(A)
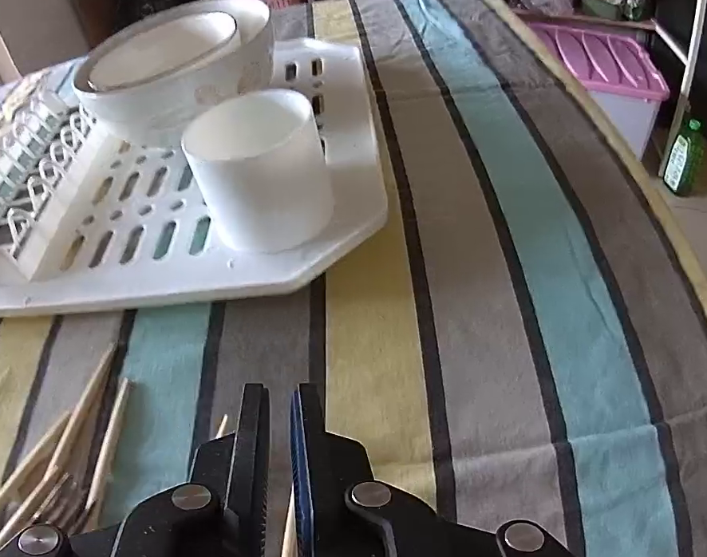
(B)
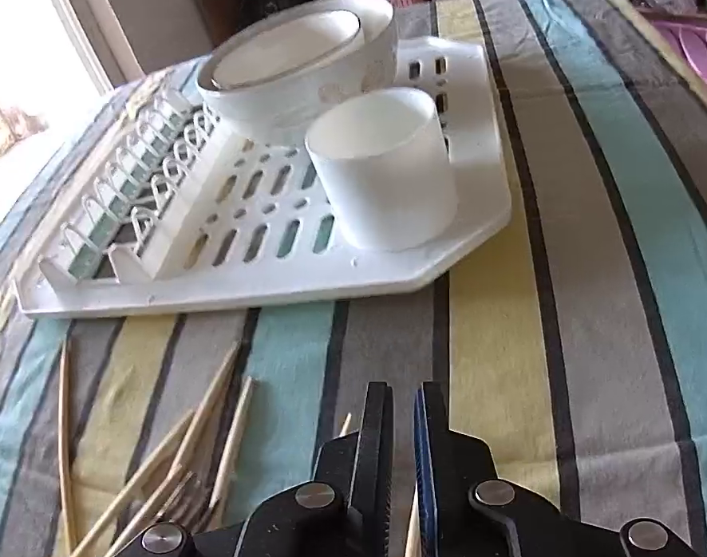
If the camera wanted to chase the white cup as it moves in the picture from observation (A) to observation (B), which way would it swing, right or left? right
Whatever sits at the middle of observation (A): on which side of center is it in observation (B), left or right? right
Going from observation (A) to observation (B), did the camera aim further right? no
